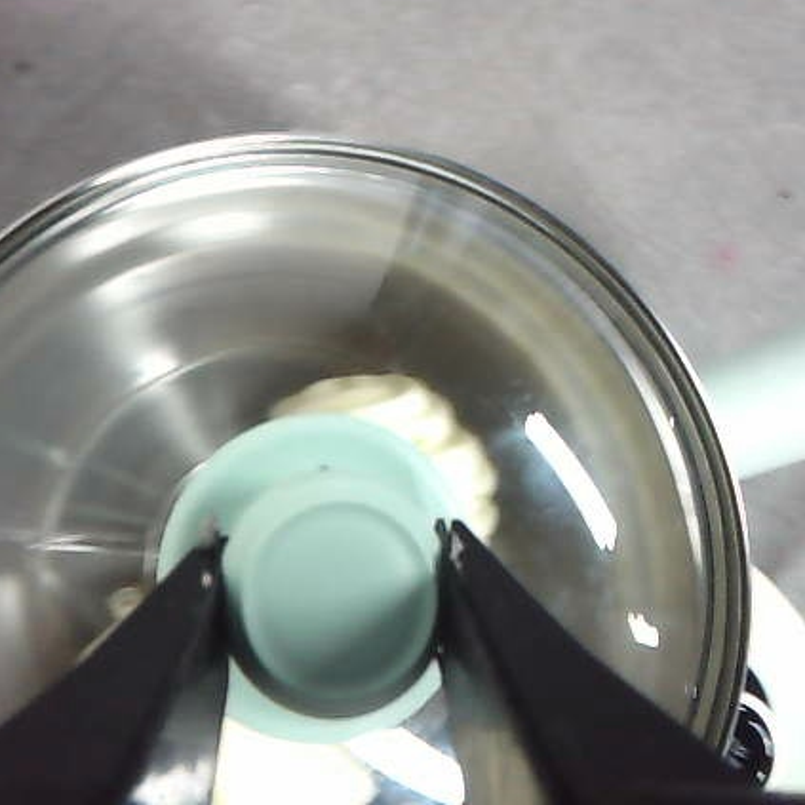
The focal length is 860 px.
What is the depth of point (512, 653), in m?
0.086
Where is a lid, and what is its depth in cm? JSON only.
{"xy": [215, 290], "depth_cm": 17.1}
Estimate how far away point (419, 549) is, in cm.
10.5
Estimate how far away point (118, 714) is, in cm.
7.8
